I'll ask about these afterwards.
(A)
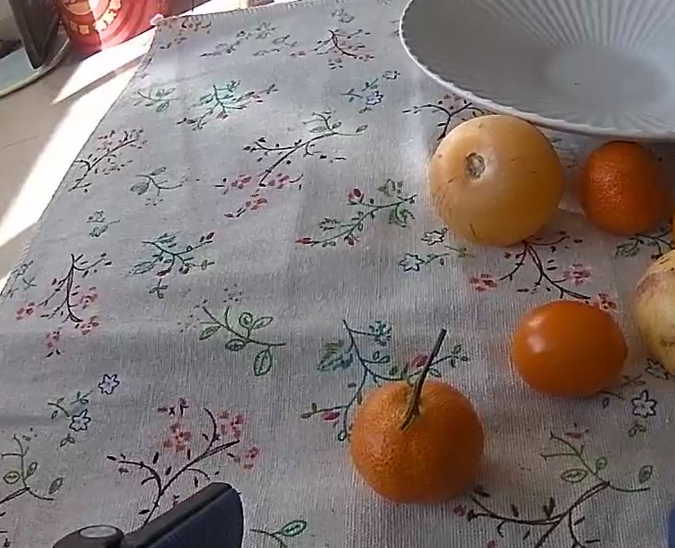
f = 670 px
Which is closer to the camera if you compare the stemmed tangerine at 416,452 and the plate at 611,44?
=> the stemmed tangerine
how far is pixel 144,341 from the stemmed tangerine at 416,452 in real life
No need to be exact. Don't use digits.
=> twelve centimetres
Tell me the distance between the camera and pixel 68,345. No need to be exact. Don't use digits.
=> twenty-five centimetres
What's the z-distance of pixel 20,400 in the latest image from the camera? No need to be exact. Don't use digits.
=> twenty-four centimetres
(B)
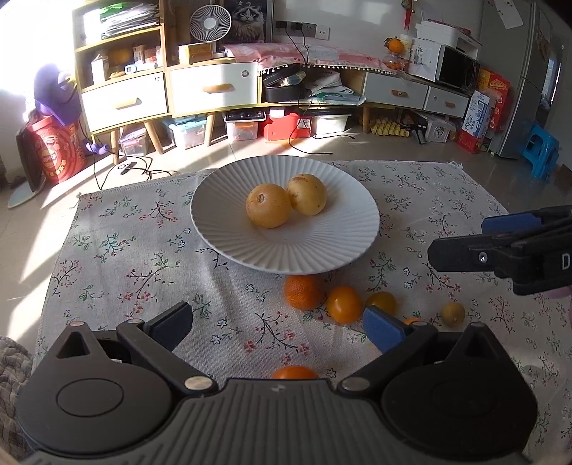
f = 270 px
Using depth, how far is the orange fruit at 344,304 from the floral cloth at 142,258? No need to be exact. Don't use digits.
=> twenty-one centimetres
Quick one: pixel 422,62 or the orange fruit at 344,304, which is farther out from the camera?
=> pixel 422,62
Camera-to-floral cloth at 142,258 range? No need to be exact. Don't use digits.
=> twenty-six centimetres
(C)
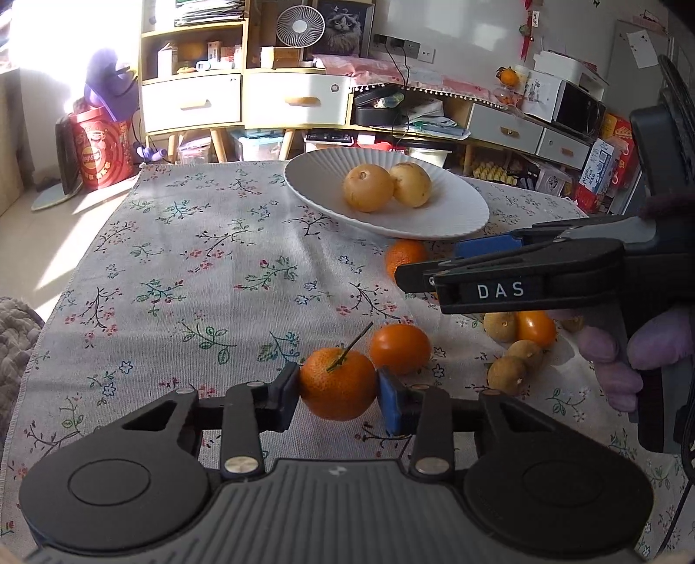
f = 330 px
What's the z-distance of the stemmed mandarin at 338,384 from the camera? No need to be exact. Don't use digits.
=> thirteen centimetres
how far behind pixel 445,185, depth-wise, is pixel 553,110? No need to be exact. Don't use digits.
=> seventy-five centimetres
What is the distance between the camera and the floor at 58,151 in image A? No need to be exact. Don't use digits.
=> one hundred four centimetres
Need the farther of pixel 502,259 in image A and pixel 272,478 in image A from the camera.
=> pixel 502,259 in image A
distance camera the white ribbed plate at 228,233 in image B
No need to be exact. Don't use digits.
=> twenty-six centimetres
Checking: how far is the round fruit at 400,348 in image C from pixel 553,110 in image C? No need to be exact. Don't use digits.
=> one hundred sixty-three centimetres
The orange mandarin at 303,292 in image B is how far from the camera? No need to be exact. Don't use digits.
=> twenty-two centimetres
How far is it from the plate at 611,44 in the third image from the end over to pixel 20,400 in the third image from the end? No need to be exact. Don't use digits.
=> thirty-three centimetres
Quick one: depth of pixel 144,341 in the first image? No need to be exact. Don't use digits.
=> twenty-four centimetres
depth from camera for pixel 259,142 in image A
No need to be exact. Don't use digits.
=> thirty-two centimetres
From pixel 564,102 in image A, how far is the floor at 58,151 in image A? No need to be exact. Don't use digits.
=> ninety-six centimetres
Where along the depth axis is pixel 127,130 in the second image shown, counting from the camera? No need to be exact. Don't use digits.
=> ninety-four centimetres
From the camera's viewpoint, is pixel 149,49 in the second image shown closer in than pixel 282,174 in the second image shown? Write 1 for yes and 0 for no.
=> 0
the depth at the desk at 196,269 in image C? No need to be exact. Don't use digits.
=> twenty-two centimetres
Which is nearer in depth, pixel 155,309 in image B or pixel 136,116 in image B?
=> pixel 155,309 in image B
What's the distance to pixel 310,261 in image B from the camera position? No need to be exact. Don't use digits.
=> twenty-three centimetres
